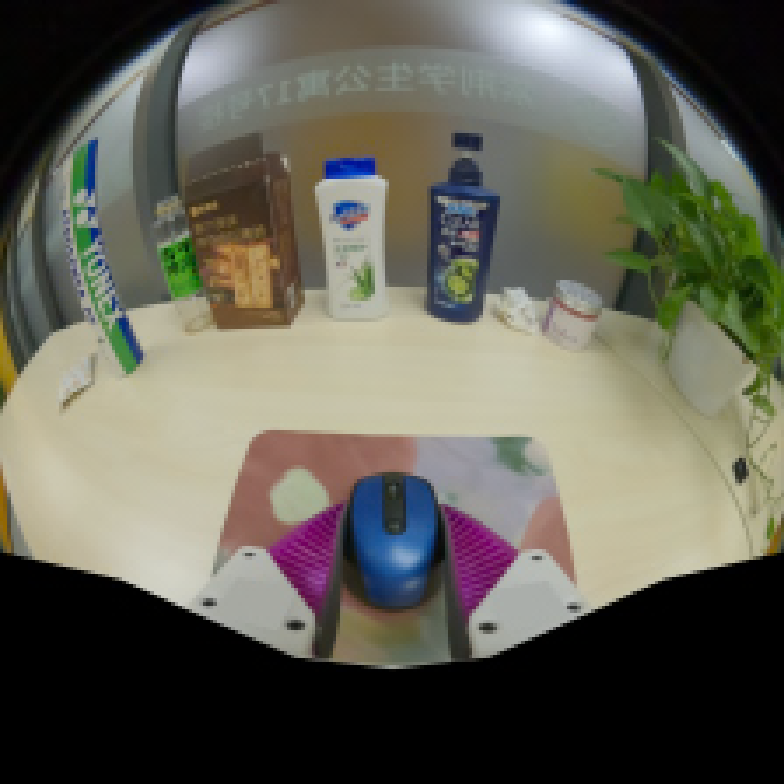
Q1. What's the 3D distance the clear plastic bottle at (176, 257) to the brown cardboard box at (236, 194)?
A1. 0.130m

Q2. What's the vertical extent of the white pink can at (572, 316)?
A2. 0.069m

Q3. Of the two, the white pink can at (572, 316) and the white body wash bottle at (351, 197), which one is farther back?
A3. the white pink can

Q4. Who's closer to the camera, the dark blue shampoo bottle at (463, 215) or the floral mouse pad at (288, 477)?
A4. the floral mouse pad

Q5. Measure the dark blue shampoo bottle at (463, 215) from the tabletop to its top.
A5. 0.225m

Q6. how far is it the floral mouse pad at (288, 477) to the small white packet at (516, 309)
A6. 0.329m

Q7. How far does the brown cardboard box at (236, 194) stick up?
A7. 0.234m

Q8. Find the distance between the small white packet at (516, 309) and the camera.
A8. 0.365m

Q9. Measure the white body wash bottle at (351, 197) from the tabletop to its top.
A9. 0.196m

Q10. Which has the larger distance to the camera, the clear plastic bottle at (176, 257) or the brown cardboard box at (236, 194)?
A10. the clear plastic bottle

